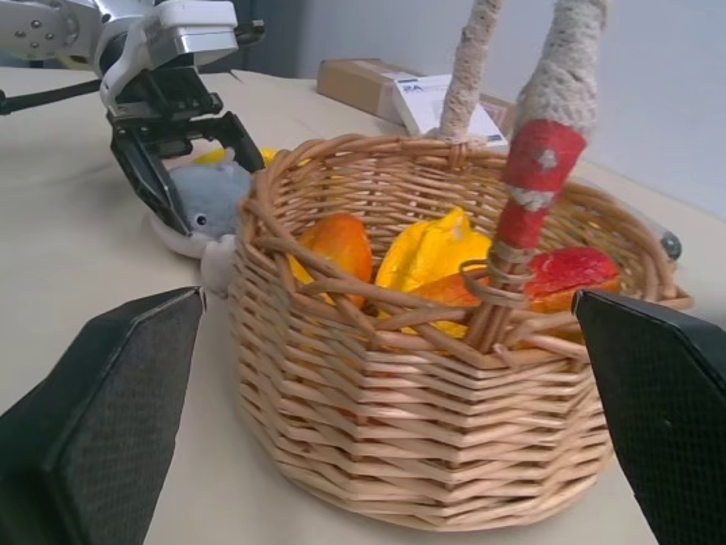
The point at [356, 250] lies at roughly twenty-eight centimetres from the camera.
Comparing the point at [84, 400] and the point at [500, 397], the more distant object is the point at [500, 397].
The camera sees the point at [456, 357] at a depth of sixteen centimetres.
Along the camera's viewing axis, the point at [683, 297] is twenty-two centimetres out.
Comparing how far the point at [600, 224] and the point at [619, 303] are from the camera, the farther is the point at [600, 224].
